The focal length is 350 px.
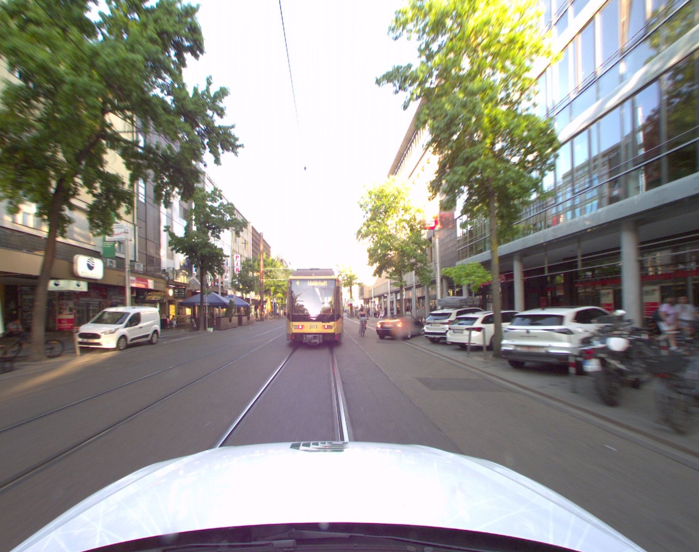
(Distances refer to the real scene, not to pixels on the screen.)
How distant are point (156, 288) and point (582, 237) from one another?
23234 mm

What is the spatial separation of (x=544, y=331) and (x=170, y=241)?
24.6 metres

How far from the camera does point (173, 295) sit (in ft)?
99.9

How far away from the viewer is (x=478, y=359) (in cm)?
1168

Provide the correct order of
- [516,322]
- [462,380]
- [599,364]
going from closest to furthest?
[599,364] → [462,380] → [516,322]

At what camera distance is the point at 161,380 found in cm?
751

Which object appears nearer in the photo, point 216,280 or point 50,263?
point 50,263

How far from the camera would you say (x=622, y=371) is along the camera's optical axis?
6.05 metres

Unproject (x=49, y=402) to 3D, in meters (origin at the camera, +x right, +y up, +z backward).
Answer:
(-5.30, -2.19, -5.57)

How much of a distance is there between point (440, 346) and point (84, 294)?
19400 millimetres

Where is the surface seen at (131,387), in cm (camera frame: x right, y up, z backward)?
(-452, -227, -672)

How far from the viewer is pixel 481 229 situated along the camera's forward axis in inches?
1080

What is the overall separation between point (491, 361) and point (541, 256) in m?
9.77

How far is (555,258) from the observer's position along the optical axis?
19.6 meters

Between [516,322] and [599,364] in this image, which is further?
[516,322]

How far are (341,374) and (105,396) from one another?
4.89 m

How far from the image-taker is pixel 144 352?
13.2m

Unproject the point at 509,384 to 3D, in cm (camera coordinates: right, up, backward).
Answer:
(343, -234, -788)

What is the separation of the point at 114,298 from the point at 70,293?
4045mm

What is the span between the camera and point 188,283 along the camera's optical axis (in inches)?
1096

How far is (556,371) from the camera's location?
29.8 feet

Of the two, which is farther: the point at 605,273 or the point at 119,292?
the point at 119,292

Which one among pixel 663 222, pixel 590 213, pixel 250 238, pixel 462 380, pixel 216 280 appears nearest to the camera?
pixel 462 380
